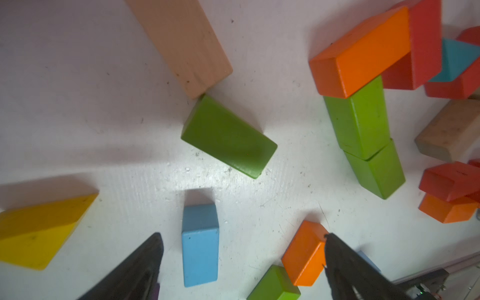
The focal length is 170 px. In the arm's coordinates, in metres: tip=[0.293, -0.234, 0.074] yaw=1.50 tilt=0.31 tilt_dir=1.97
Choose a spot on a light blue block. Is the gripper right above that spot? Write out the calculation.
Light blue block: at (200, 227)
Going straight down, the gripper lands at: (222, 185)
Error right in the image ~ -0.021 m
Error up in the image ~ -0.018 m
Image right, in the arm's axes = (cos(yaw), sin(yaw)) = (cos(1.50), sin(1.50)) = (0.071, 0.997)
Image up, in the arm's axes = (-sin(yaw), cos(yaw)) = (-0.997, 0.071)
Move = error right * image right + error up * image up = -0.021 * (0.071, 0.997) + (-0.018) * (-0.997, 0.071) = (0.016, -0.022) m
Target = tip + move = (0.293, -0.234) + (0.016, -0.022) = (0.309, -0.256) m
Length of the move = sqrt(0.016**2 + (-0.022)**2) = 0.027 m
Lined up (within 0.02 m)? 0.027 >= 0.02, so no
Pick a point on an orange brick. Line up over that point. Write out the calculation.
Orange brick: at (304, 256)
Going straight down, the gripper lands at: (222, 185)
Error right in the image ~ 0.082 m
Error up in the image ~ -0.083 m
Image right, in the arm's axes = (cos(yaw), sin(yaw)) = (cos(1.50), sin(1.50)) = (0.071, 0.997)
Image up, in the arm's axes = (-sin(yaw), cos(yaw)) = (-0.997, 0.071)
Move = error right * image right + error up * image up = 0.082 * (0.071, 0.997) + (-0.083) * (-0.997, 0.071) = (0.089, 0.076) m
Target = tip + move = (0.293, -0.234) + (0.089, 0.076) = (0.382, -0.158) m
Length of the move = sqrt(0.089**2 + 0.076**2) = 0.117 m
Already lined up (within 0.02 m)? 0.117 >= 0.02, so no
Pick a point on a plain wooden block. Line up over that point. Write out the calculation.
Plain wooden block: at (175, 24)
Going straight down, the gripper lands at: (222, 185)
Error right in the image ~ -0.024 m
Error up in the image ~ 0.106 m
Image right, in the arm's axes = (cos(yaw), sin(yaw)) = (cos(1.50), sin(1.50)) = (0.071, 0.997)
Image up, in the arm's axes = (-sin(yaw), cos(yaw)) = (-0.997, 0.071)
Move = error right * image right + error up * image up = -0.024 * (0.071, 0.997) + 0.106 * (-0.997, 0.071) = (-0.107, -0.016) m
Target = tip + move = (0.293, -0.234) + (-0.107, -0.016) = (0.186, -0.250) m
Length of the move = sqrt((-0.107)**2 + (-0.016)**2) = 0.108 m
Already lined up (within 0.02 m)? 0.108 >= 0.02, so no
